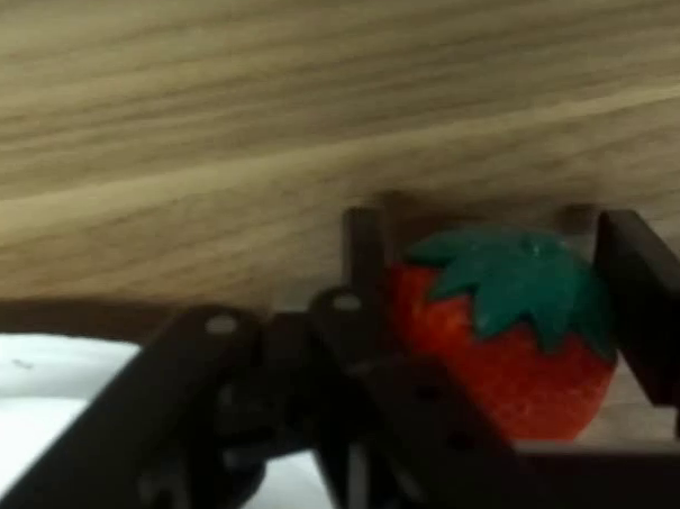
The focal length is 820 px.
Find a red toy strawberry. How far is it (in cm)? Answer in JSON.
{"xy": [501, 303], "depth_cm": 14.8}
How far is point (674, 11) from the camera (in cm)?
16.3
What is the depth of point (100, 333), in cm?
19.4
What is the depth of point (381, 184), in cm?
17.8
